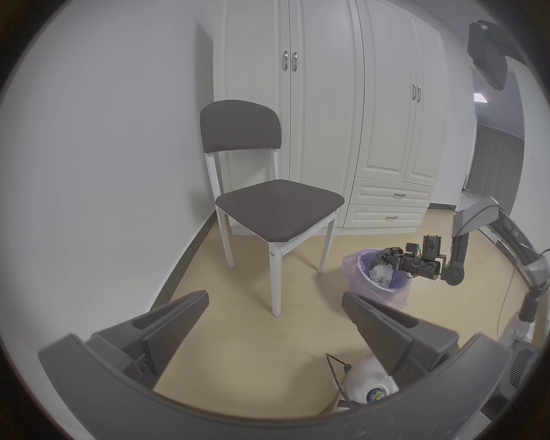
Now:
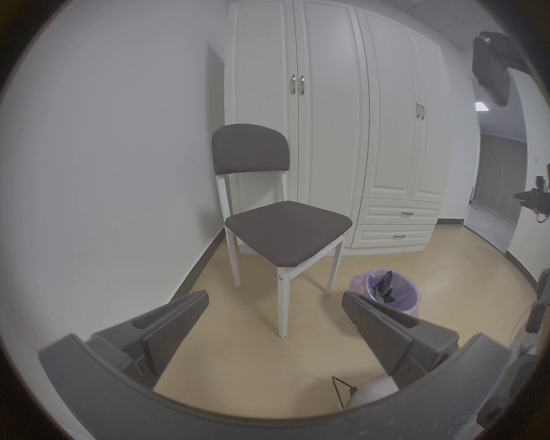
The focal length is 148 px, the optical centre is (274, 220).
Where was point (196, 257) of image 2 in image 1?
[188, 239]
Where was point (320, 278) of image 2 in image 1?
[313, 258]
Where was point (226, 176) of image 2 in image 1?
[216, 154]
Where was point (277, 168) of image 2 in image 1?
[268, 146]
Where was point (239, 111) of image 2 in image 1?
[229, 88]
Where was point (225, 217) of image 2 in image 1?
[216, 196]
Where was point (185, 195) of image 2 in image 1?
[174, 177]
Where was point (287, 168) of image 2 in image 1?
[279, 146]
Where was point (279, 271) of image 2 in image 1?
[271, 247]
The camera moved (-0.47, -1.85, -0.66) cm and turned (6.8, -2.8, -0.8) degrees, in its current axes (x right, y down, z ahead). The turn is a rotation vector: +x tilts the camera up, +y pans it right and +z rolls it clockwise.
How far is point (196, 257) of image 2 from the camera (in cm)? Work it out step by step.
Same point in image 1: (188, 239)
Lens distortion: too large to triangulate
Estimated depth ≈ 83.3 cm
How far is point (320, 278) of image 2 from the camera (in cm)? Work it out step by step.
Same point in image 1: (313, 258)
Lens distortion: small
Without the rotation = (313, 258) rotated by (-6.8, 2.8, 0.8) degrees = (322, 279)
Parallax in x = 322 - 320 = 2 px, too small to triangulate
Estimated depth ≈ 82.6 cm
